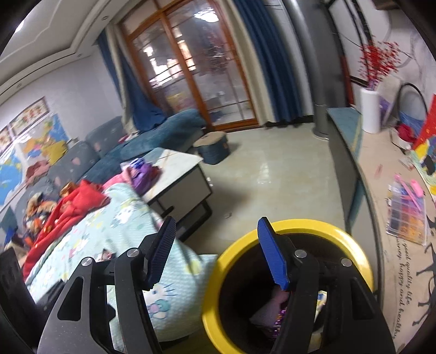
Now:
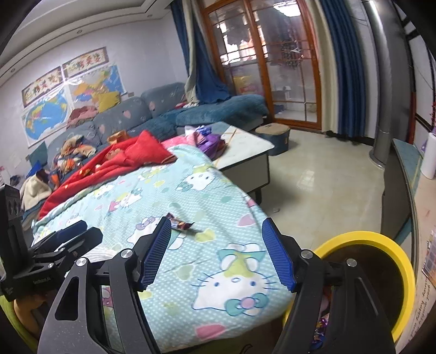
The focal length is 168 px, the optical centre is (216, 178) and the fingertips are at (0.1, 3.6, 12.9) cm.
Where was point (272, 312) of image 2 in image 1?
[180, 315]
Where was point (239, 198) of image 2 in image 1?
[149, 223]
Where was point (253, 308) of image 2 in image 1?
[159, 312]
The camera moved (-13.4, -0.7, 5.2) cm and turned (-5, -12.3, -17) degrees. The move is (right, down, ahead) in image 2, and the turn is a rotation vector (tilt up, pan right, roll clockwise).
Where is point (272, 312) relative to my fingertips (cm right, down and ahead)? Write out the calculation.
In image 1: (180, 315)
Lens distortion: too large to triangulate
Estimated depth ~ 15.0 cm
Right of the camera ~ 6.9 cm
Down from the camera ~ 16.7 cm
From the fingertips = (right, down, depth) - fingertips = (6.9, 16.7, 15.0) - (0.1, 3.6, 12.9) = (6.8, 13.1, 2.1) cm
Is that point where the fingertips would close? no
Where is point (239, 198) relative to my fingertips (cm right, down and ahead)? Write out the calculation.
In image 1: (149, 223)
Lens distortion: too large to triangulate
Estimated depth ~ 32.1 cm
Right of the camera = (x - centre x) * depth / focal length = (239 - 216) * 32.1 / 168 = 4.4 cm
Down from the camera = (y - centre y) * depth / focal length = (198 - 178) * 32.1 / 168 = 3.8 cm
From the fingertips = (right, down, depth) - fingertips = (4.4, 3.8, 32.1) - (0.1, 3.6, 12.9) = (4.3, 0.2, 19.2) cm
Is that point where the fingertips would close? no
